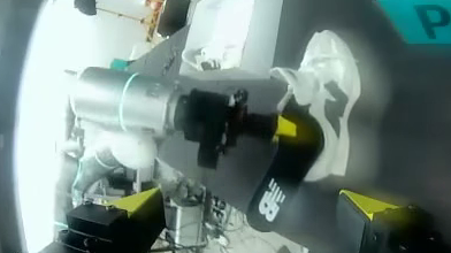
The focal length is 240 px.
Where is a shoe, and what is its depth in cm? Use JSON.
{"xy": [326, 81], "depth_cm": 41.0}
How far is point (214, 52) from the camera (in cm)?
71.1
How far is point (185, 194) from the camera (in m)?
2.276
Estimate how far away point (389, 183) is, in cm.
34.7
